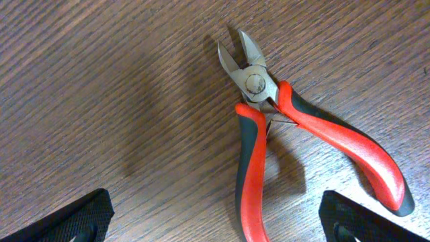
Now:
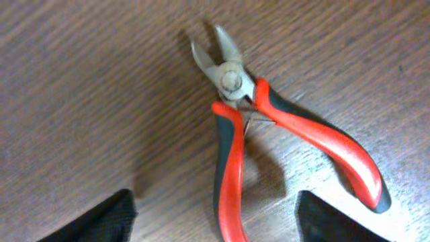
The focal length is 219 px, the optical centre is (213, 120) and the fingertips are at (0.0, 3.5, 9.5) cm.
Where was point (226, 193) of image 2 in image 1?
[248, 192]
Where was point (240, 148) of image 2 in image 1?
[262, 148]
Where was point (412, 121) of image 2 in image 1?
out of view
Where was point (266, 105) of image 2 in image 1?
[288, 107]
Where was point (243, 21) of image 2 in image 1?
[267, 25]
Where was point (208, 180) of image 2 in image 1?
[230, 179]
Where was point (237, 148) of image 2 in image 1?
[260, 149]
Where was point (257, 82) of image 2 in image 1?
[280, 85]
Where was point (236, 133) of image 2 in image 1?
[259, 133]
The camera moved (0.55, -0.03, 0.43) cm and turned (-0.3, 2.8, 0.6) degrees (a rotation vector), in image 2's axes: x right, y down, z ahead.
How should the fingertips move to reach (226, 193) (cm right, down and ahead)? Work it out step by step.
Match in image 1: (248, 192)
Lens distortion: small
Corrected for the turn = (248, 192) rotated by (0.3, -2.8, -0.6) degrees = (238, 190)
Shift in x = 238 − 226 = 12 px
Pixels from centre = 238 − 213 = 25 px
Depth = (focal length × move right − pixels from centre × move ahead) / shift = (219 × 0.55 − 25 × 0.43) / 12 = (120.45 − 10.75) / 12 = 109.7 / 12 = 9.1 cm
Right of the camera = (x − centre x) × depth / focal length = (226 − 213) × 9.1 / 219 = 0.5 cm
Down from the camera = (y − centre y) × depth / focal length = (193 − 120) × 9.1 / 219 = 3.0 cm
From the fingertips = (right, down, depth) − fingertips = (0.5, 3.0, 9.1) − (0.0, 3.5, 9.5) = (0.5, -0.5, -0.4) cm
Would the fingertips close on that exact spot? yes
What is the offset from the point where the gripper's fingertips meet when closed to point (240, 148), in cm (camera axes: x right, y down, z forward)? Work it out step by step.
Match in image 1: (262, 148)
Lens distortion: small
Corrected for the turn = (262, 148) rotated by (0.3, -2.8, -0.6) degrees = (251, 146)
Shift in x = 251 − 240 = 11 px
Pixels from centre = 251 − 213 = 38 px
Depth = (focal length × move right − pixels from centre × move ahead) / shift = (219 × 0.55 − 38 × 0.43) / 11 = (120.45 − 16.34) / 11 = 104.11 / 11 = 9.5 cm
Right of the camera = (x − centre x) × depth / focal length = (240 − 213) × 9.5 / 219 = 1.2 cm
Down from the camera = (y − centre y) × depth / focal length = (148 − 120) × 9.5 / 219 = 1.2 cm
From the fingertips = (right, down, depth) − fingertips = (1.2, 1.2, 9.5) − (0.0, 3.5, 9.5) = (1.2, -2.3, 0.0) cm
Would the fingertips close on that exact spot? no
